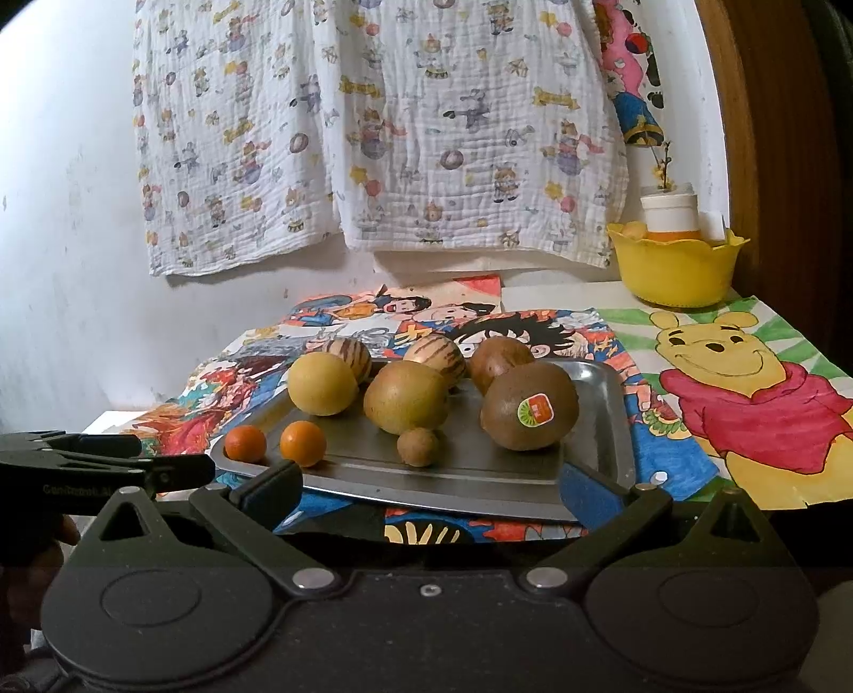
Query: width of the kiwi at [528, 410]? I need it in inches. Answer in JSON.
Result: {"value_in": 2.5}
Query: Camera distance of the quilted printed cloth at [288, 123]? I need it in inches. Answer in JSON.
Result: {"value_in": 22.0}
Query: Which is the more distant of the steel tray and the yellow bowl? Answer in JSON.
Result: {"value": "yellow bowl"}
